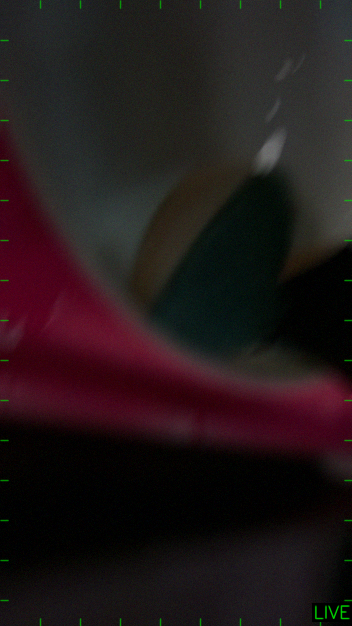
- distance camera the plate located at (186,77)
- around 98 millimeters
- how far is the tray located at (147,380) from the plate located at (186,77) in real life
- around 95 millimeters
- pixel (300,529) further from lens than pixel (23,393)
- yes
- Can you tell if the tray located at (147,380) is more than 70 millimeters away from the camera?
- yes
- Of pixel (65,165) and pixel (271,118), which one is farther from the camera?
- pixel (271,118)
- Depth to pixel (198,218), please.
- around 100 millimeters
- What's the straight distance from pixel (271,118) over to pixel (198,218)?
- around 50 millimeters
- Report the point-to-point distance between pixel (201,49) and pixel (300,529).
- around 193 millimeters
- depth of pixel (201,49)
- around 98 millimeters
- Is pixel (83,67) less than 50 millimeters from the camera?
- no
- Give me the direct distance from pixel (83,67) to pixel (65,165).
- around 27 millimeters
